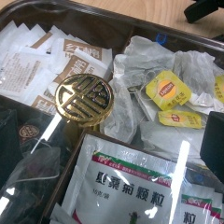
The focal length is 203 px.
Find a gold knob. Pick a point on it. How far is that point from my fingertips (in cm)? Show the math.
Where the fingertips would meet: at (108, 125), depth: about 11.4 cm
Gold knob: at (85, 99), depth: about 11.1 cm
Ahead = object depth - fingertip depth = 11.1 - 11.4 = -0.3 cm
Right of the fingertips: about -1.3 cm
Down from the fingertips: about -1.4 cm
Total distance = sqrt(ahead^2 + right^2 + down^2) = sqrt((-0.3)^2 + (-1.3)^2 + (-1.4)^2) = 1.9 cm
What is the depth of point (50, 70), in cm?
19.5
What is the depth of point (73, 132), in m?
0.145
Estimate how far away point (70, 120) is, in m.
0.109
